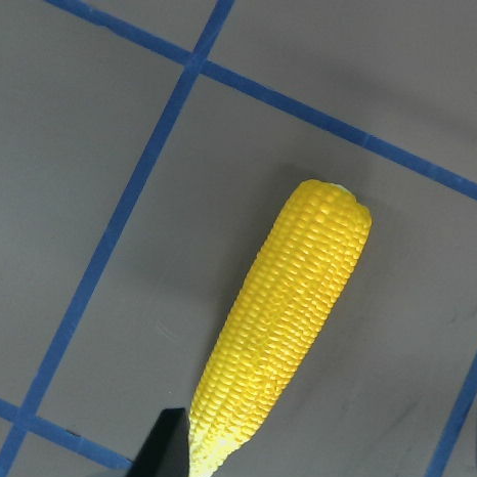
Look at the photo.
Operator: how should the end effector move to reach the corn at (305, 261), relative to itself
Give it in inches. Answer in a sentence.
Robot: The TCP reaches the corn at (305, 261) after a tool-frame translation of 0.2 in left, 1.6 in up and 3.6 in forward.
